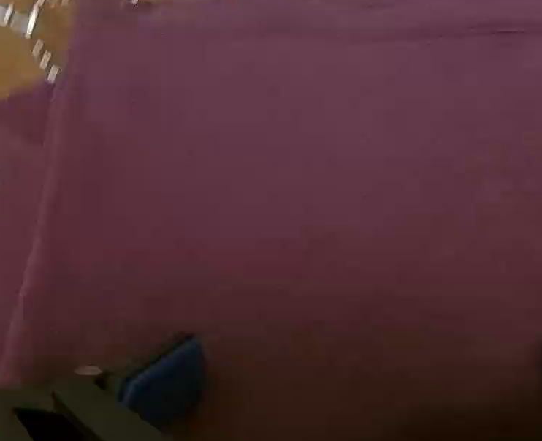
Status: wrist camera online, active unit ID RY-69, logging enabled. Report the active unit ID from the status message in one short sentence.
The active unit ID is RY-69.
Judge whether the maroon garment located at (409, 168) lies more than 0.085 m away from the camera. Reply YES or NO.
YES
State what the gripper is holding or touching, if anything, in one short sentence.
The gripper doesn't appear to be holding anything.
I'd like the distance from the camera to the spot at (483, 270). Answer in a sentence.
The depth is 0.175 m.
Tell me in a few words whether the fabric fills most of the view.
Yes, it does.
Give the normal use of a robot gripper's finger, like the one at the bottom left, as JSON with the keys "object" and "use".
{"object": "gripper finger", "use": "grasping and holding objects"}
